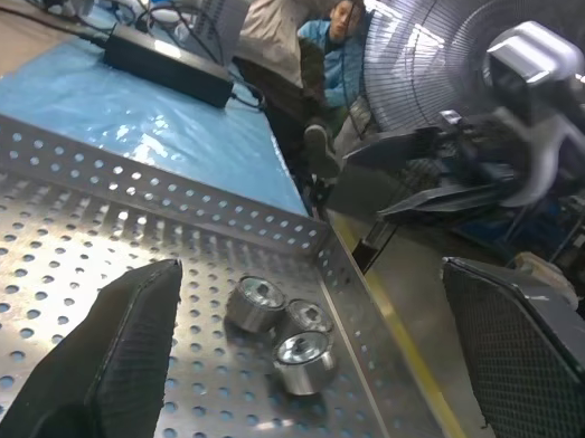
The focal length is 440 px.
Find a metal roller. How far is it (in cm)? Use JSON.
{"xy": [256, 303], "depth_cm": 28.8}
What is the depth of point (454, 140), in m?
0.336
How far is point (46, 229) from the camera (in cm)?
29.3
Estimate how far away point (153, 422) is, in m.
0.081
